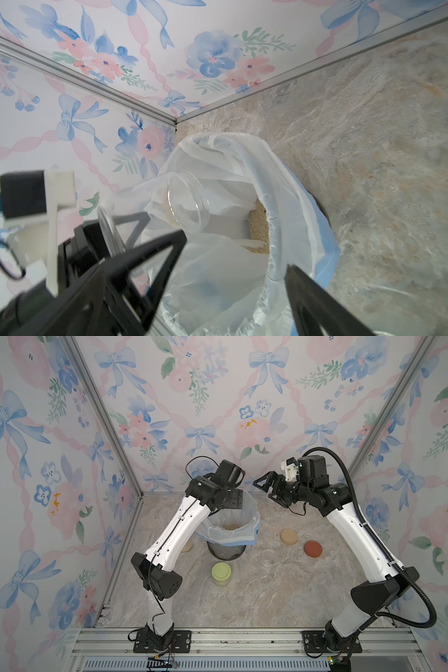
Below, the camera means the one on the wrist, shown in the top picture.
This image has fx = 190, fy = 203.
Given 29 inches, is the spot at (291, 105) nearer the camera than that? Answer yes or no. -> Yes.
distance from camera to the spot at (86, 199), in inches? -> Approximately 22.9 inches.
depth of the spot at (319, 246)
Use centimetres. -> Maybe 20.1 centimetres.
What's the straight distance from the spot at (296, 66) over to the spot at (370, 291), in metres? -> Estimated: 0.464 metres.
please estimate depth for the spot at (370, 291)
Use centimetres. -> Somewhere near 34.0 centimetres.
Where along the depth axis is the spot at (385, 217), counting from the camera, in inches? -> The depth is 13.6 inches.
